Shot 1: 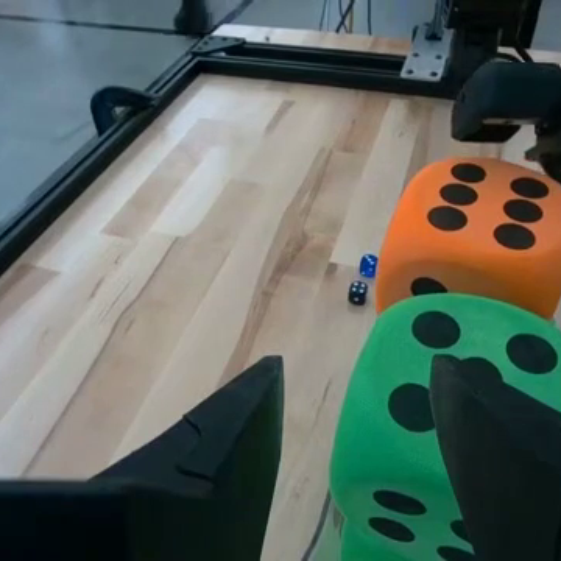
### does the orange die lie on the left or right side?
right

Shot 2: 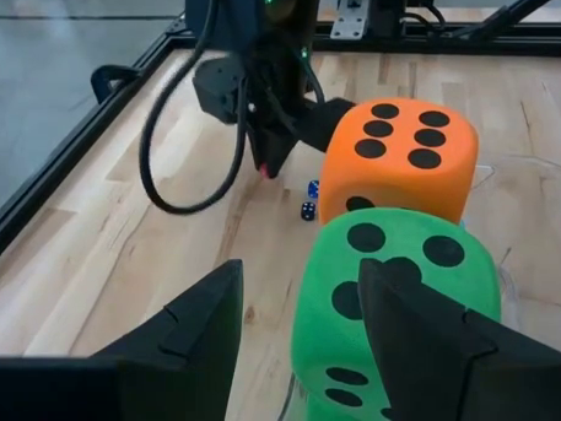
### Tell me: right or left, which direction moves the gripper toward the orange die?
right

